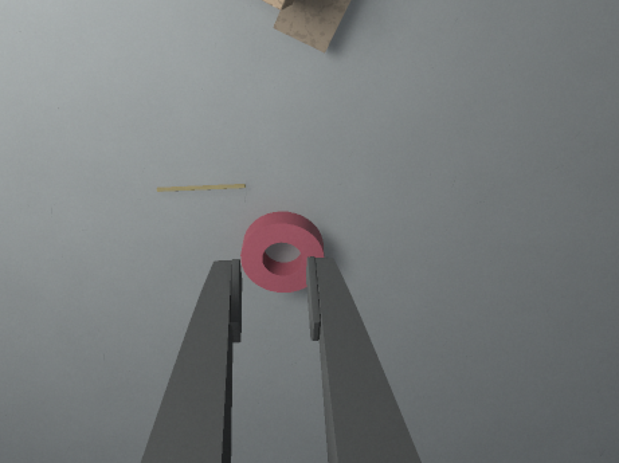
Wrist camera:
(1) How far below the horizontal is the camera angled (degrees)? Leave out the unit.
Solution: 59
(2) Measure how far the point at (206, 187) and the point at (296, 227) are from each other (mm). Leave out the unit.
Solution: 77
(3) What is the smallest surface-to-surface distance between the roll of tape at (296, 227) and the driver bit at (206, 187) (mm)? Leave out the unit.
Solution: 29
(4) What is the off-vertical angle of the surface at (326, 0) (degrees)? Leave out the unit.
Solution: 90
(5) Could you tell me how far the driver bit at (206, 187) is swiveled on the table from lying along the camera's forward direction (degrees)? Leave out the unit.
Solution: 87
